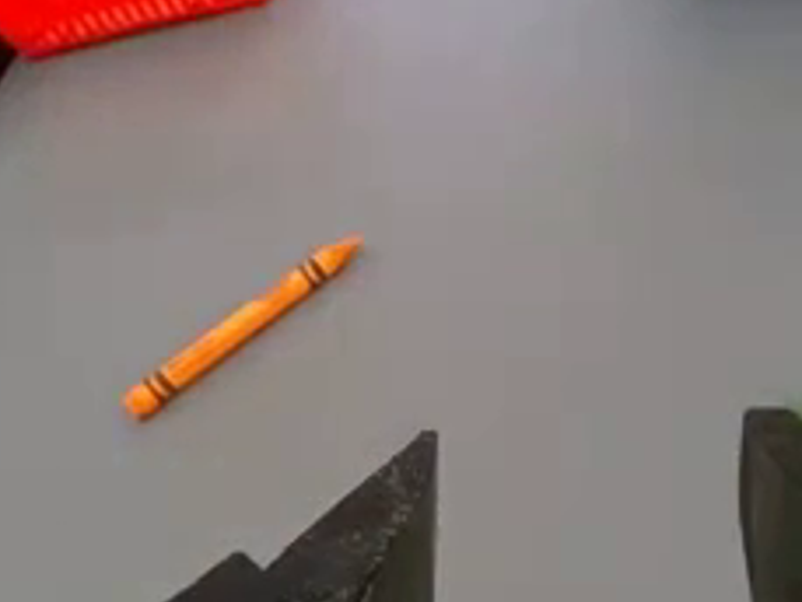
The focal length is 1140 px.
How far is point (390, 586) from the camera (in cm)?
8.1
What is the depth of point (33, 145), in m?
0.481
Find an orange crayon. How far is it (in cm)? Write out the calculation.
Pixel: (236, 330)
Edges: (126, 413), (355, 240)
Apparent size = √((355 − 126)² + (413 − 240)²) = 287 px
Actual size ≈ 9.1 cm
Depth = focal length × actual size / apparent size = 1140 × 9.1 / 287 = 36.1 cm
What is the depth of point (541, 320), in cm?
33.8
